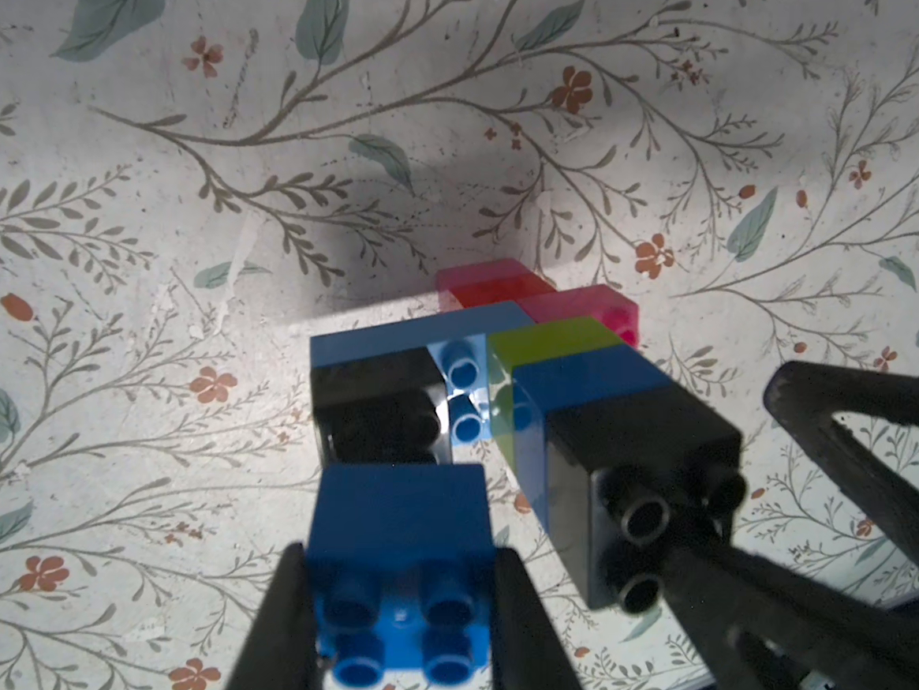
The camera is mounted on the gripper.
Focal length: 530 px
will need to grip the dark blue lego brick @ (401,535), how wide is it
Answer: 3.0 centimeters
What's the depth of the dark blue lego brick @ (401,535) in this frame?
Answer: 8.9 centimeters
